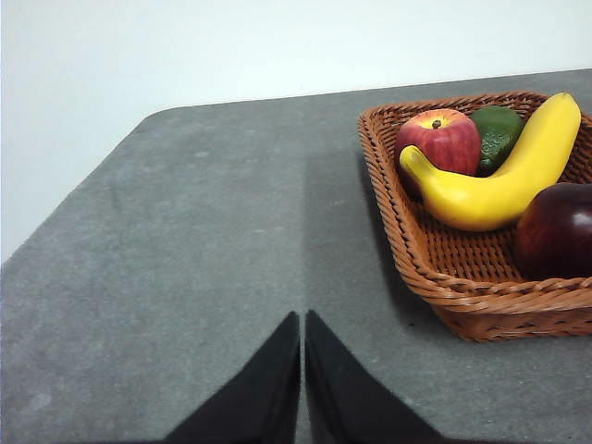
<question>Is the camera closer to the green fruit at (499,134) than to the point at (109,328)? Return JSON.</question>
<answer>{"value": false}</answer>
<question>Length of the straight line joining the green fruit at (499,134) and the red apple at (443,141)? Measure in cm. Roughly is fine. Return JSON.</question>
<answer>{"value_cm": 7}</answer>
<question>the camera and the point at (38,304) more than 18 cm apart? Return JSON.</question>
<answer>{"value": true}</answer>
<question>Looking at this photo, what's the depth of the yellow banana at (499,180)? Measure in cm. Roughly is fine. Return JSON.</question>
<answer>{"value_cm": 30}</answer>
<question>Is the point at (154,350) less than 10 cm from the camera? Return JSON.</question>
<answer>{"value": false}</answer>
